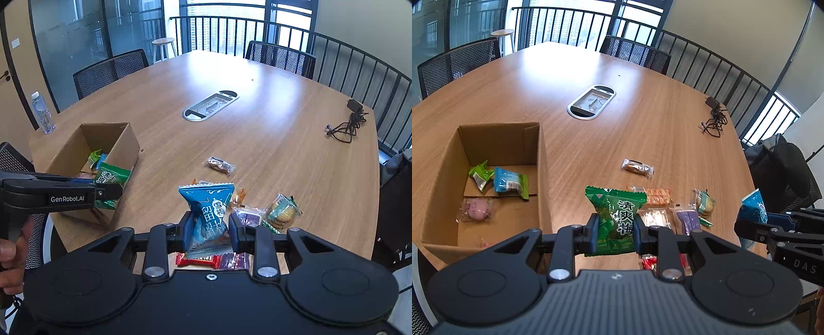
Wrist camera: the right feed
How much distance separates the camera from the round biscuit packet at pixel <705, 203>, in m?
Roughly 0.385 meters.
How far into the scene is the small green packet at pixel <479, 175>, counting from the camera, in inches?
Roughly 10.4 inches.
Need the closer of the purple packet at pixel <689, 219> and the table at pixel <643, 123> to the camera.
The purple packet.
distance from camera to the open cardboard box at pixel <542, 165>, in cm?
Roughly 24.5 centimeters.
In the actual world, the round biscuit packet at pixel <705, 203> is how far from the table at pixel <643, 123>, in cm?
Roughly 29.9 centimeters.
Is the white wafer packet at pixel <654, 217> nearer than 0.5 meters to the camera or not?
Yes.
